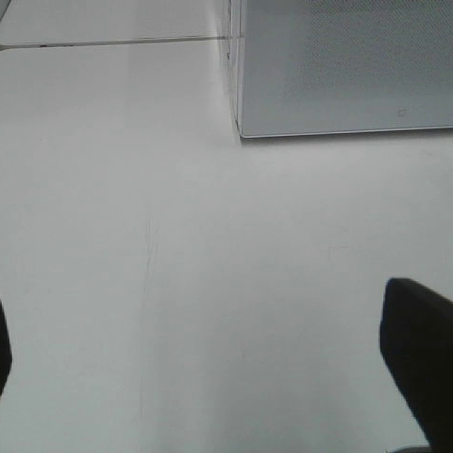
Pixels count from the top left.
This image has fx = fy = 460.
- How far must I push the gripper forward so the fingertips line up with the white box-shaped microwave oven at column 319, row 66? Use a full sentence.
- The white box-shaped microwave oven at column 319, row 66 lies ahead of the gripper tips, along the gripper axis, by 14.9 inches.
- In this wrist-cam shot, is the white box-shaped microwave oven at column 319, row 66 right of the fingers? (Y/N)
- Y
